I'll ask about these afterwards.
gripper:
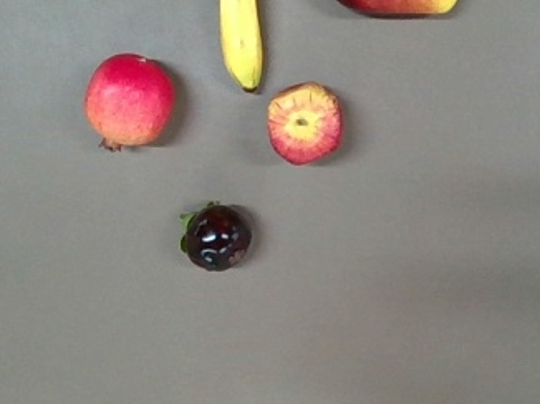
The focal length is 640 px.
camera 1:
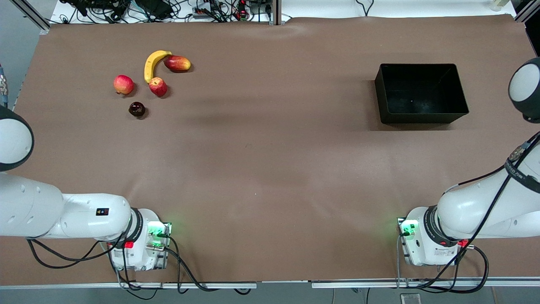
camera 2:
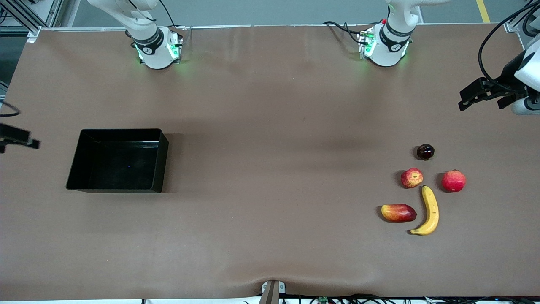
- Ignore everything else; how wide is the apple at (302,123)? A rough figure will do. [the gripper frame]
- Approximately 6 cm
